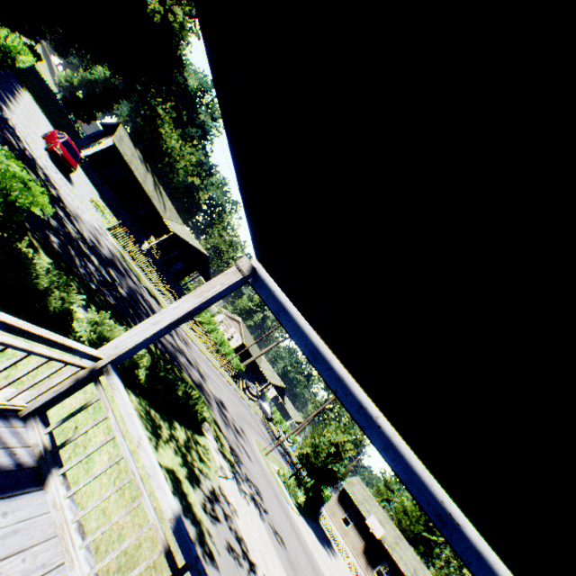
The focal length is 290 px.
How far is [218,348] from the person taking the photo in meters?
35.6

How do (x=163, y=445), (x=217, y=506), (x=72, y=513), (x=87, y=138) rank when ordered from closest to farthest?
(x=72, y=513) → (x=163, y=445) → (x=217, y=506) → (x=87, y=138)

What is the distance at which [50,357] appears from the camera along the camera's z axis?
312 cm

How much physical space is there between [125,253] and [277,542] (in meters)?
21.5

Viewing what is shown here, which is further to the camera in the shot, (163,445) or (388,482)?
(388,482)

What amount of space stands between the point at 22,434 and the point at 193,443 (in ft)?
29.7

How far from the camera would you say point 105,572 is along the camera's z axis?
438 centimetres

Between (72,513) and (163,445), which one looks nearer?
(72,513)

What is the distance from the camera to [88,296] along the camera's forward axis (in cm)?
1027

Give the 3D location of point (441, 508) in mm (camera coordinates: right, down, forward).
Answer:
(1613, 2313, 3027)

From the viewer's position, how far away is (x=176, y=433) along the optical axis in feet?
33.7

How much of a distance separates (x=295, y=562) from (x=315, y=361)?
1580 cm

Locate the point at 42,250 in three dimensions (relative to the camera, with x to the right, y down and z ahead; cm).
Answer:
(-776, -118, 911)

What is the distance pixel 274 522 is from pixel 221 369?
72.2 feet

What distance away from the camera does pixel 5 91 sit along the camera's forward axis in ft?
64.6

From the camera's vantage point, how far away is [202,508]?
8.49 metres

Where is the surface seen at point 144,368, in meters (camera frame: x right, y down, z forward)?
(-4.88, 2.74, 9.80)

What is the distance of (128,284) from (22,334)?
1656cm

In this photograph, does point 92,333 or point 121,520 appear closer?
point 121,520

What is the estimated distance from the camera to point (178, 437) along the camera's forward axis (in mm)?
10164

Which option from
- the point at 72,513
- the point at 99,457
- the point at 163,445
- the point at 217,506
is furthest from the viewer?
the point at 217,506

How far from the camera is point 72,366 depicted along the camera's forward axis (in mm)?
3682

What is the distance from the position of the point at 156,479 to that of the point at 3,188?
6004 millimetres
